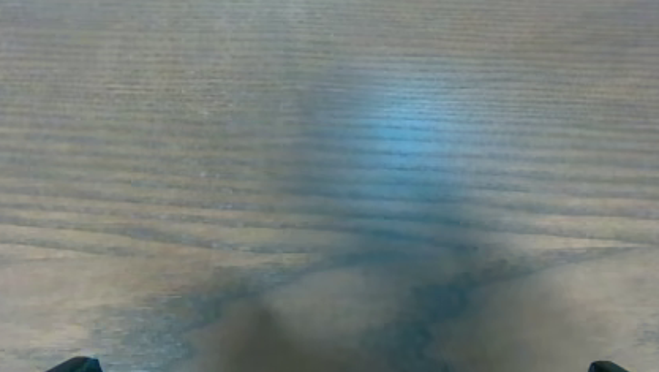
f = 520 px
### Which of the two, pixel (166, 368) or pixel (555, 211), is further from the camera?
Pixel (555, 211).

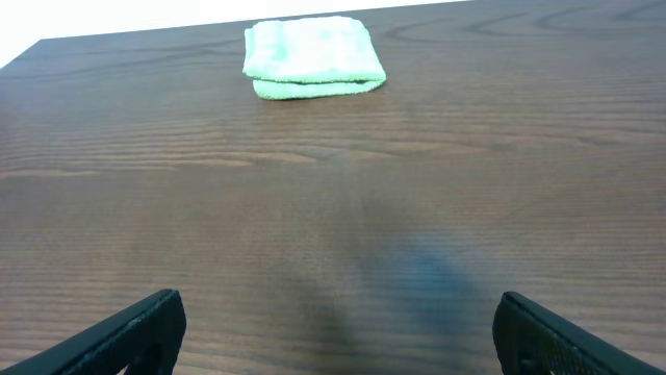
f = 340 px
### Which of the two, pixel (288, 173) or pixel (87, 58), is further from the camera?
Pixel (87, 58).

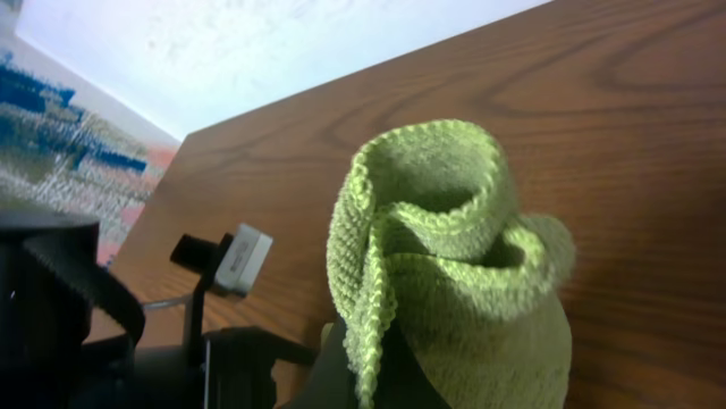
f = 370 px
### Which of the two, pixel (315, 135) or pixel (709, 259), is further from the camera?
Pixel (315, 135).

